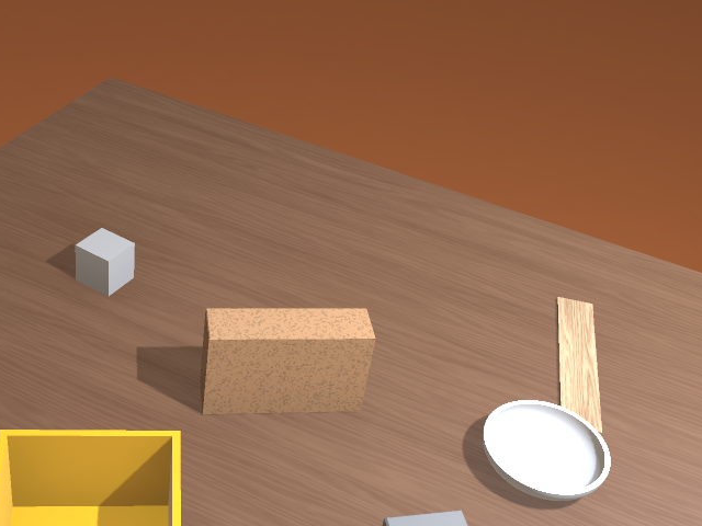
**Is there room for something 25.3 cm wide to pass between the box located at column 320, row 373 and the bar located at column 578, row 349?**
no

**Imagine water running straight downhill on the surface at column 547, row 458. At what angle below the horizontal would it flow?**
about 0°

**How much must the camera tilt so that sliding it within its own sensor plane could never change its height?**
about 55°

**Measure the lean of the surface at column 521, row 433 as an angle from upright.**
about 63°

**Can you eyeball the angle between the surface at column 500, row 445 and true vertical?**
about 60°

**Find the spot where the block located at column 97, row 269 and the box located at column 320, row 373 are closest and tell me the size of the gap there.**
about 13.6 cm

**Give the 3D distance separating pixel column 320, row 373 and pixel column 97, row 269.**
about 23.6 cm

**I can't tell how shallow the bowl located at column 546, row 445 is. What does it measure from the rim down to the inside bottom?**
about 2.2 cm

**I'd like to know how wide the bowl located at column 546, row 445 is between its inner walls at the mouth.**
about 9.1 cm

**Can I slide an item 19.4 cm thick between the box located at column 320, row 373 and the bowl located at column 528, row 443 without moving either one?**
no

